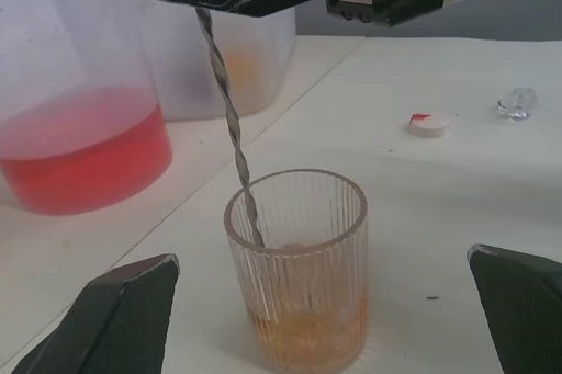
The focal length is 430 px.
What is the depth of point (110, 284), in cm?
7.4
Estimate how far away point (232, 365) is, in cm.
25.4
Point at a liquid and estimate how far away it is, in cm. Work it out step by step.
Pixel: (81, 153)
Edge pixels: (6, 177), (163, 125)
Size in the image = sqrt((163 - 6)^2 + (177 - 125)^2) = 165 px
Physical size: about 14.8 cm
Depth = focal length * physical size / size in the image = 430 * 14.8 / 165 = 38.6 cm
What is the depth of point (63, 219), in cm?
41.2
